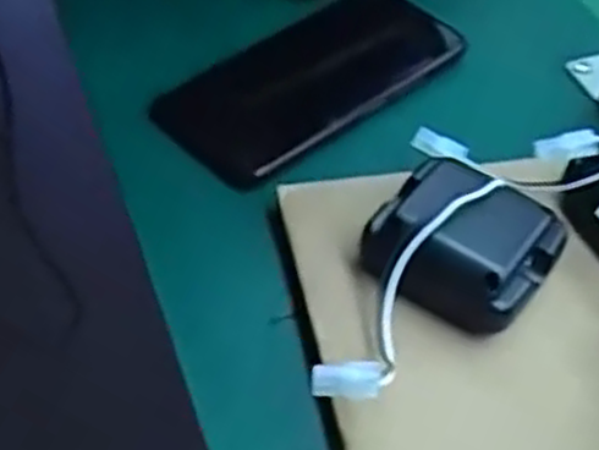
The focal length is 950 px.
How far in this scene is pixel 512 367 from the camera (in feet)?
1.233

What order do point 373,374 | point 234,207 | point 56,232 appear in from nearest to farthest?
point 373,374, point 234,207, point 56,232

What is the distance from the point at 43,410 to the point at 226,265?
0.871 meters

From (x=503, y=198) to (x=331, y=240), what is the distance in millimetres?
76

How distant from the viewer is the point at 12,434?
1187 millimetres

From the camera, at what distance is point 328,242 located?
1.367 ft

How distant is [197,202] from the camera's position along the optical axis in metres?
0.441

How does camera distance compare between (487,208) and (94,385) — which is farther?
(94,385)

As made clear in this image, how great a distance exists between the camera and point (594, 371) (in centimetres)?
37.6

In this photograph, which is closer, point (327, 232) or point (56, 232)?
point (327, 232)

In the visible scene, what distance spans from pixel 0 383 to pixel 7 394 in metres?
0.018

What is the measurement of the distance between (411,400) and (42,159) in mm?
891

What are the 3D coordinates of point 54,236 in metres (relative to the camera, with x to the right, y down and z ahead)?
(-0.309, 0.015, 1.199)

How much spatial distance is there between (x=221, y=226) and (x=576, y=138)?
160mm

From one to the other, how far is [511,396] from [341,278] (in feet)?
0.285

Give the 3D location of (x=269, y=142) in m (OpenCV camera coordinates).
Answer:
(-0.014, -0.039, 0.455)

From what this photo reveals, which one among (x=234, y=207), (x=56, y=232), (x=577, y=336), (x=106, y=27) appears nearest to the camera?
(x=577, y=336)

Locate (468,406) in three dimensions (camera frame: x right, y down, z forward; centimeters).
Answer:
(6.5, 7.0, 36.2)

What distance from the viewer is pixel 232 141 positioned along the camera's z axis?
17.98 inches

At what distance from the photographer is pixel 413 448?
34.8 cm

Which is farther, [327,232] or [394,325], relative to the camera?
[327,232]

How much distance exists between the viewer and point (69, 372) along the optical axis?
1.219 meters

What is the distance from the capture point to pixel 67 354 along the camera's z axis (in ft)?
3.984
